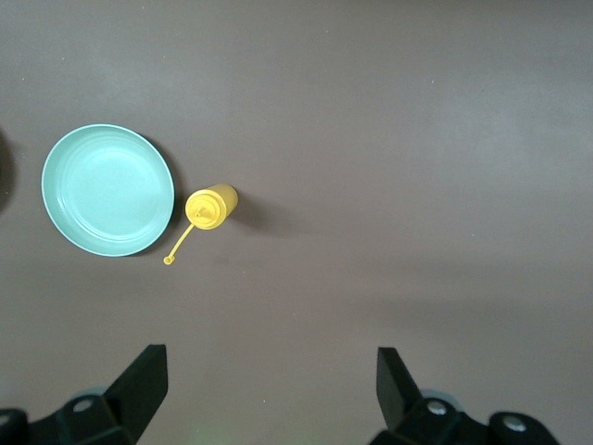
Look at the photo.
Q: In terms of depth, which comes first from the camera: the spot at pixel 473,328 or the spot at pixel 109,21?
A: the spot at pixel 109,21
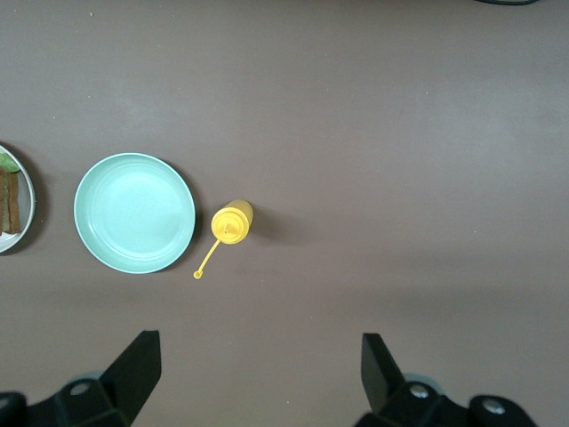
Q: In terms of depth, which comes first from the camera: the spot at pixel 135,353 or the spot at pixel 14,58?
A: the spot at pixel 135,353
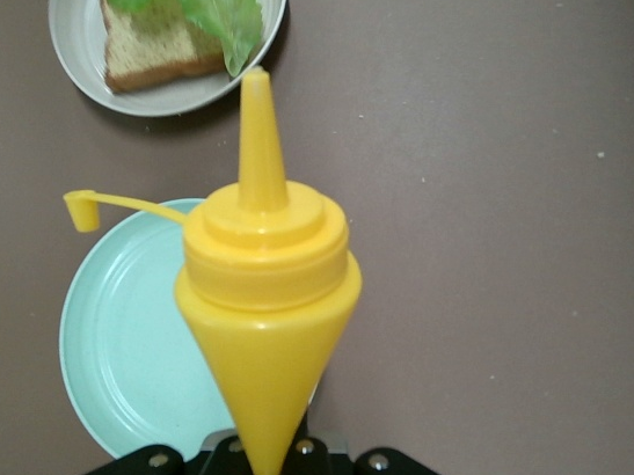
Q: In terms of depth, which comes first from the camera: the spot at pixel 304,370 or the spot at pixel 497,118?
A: the spot at pixel 304,370
